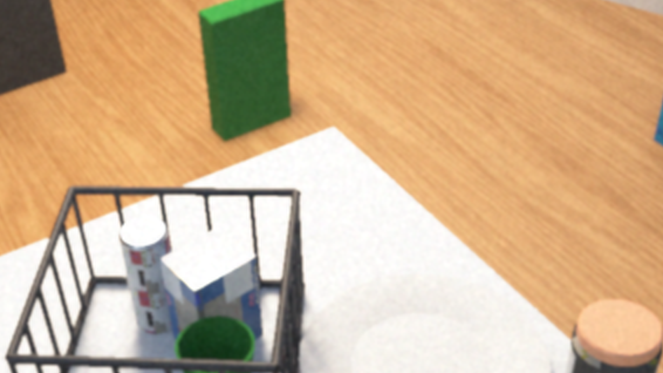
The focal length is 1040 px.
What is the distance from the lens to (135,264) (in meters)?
1.07

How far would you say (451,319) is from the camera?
3.764 ft

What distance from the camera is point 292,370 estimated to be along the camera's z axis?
3.471 ft

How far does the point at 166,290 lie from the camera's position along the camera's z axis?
108.8 centimetres

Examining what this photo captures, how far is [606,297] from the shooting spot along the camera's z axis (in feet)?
7.26

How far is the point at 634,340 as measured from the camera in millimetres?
942

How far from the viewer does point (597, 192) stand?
248.3 centimetres

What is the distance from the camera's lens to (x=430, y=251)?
1.24 m

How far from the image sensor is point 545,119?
2717mm
